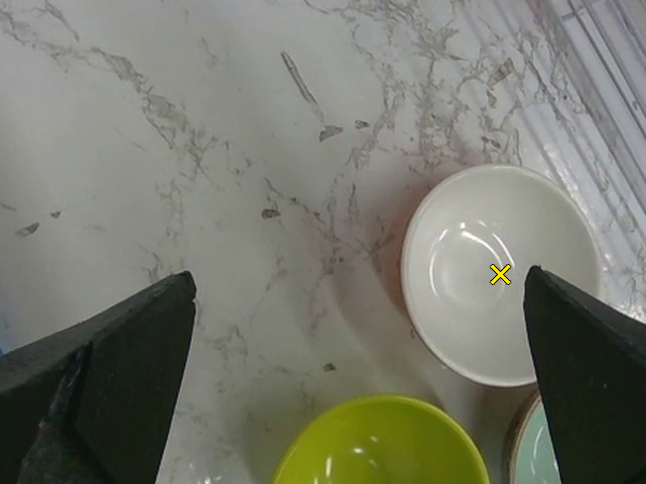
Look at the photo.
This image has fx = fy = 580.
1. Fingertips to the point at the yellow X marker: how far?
Roughly 21.3 cm.
